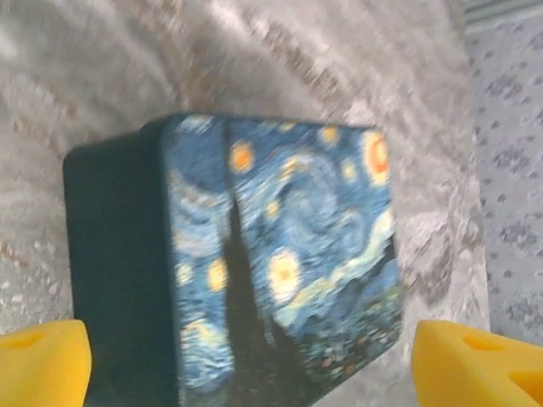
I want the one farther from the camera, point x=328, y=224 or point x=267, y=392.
Point x=328, y=224.
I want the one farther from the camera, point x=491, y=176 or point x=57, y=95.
Point x=491, y=176.
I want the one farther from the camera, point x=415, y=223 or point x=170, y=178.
Point x=415, y=223.
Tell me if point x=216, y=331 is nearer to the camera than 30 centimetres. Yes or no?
Yes.
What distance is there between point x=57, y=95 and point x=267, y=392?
15.7 centimetres.
